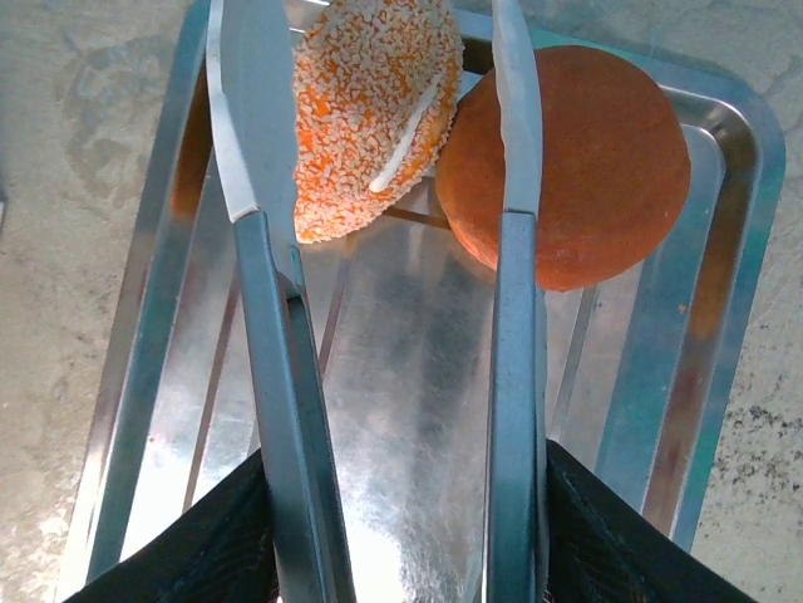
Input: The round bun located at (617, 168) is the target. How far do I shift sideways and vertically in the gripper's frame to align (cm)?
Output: right by 7.1 centimeters / up by 3.5 centimeters
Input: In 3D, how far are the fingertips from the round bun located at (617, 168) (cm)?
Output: 12.9 centimeters
